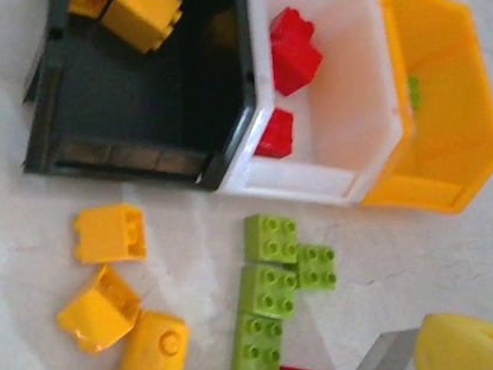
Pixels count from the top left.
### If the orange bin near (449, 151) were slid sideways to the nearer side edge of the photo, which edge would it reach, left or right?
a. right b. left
a

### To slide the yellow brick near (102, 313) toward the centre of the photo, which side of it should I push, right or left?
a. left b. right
a

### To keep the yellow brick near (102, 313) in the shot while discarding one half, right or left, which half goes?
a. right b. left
a

